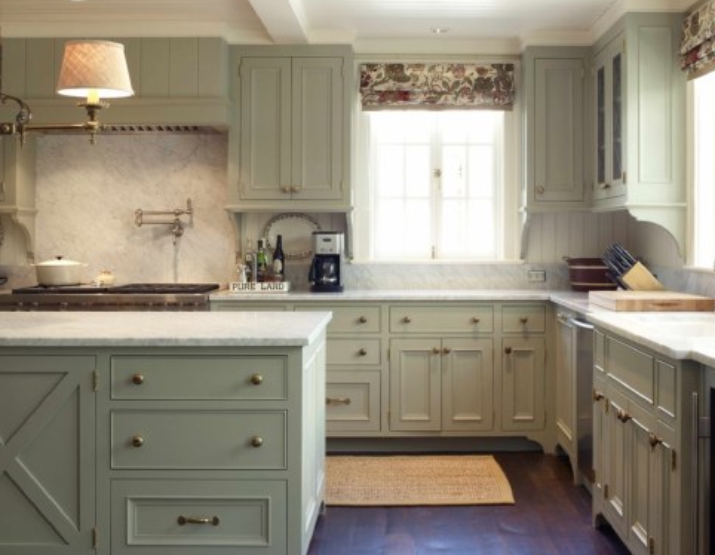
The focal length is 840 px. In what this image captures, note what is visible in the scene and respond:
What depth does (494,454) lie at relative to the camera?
186 inches

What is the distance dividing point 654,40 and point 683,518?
2710mm

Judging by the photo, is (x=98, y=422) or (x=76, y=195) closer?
(x=98, y=422)

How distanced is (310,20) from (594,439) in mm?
2789

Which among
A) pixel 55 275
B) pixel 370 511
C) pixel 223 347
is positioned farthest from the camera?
pixel 55 275

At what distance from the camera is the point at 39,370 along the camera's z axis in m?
2.72

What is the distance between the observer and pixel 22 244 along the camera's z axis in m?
5.37

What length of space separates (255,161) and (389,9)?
1163 mm

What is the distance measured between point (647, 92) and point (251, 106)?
2216 mm

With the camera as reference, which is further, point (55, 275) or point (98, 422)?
point (55, 275)

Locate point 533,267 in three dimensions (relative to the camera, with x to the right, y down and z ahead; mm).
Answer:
(1100, -60, 5236)

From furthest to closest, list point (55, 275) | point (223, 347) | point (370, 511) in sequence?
point (55, 275) → point (370, 511) → point (223, 347)

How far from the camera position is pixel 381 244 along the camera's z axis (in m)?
5.39

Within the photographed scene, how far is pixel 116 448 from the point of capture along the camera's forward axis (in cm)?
273

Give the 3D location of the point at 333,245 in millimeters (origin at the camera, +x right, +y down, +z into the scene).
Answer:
(-145, -190, 5010)

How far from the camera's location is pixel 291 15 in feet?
14.4

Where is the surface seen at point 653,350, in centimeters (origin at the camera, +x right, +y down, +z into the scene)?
(93, 23, 262)

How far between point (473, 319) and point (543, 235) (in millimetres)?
890

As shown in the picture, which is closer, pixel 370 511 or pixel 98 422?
pixel 98 422

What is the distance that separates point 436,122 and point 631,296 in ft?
6.67

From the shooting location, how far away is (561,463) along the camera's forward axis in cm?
448

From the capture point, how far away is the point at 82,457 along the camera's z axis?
2.73 m

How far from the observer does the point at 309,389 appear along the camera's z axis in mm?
2964
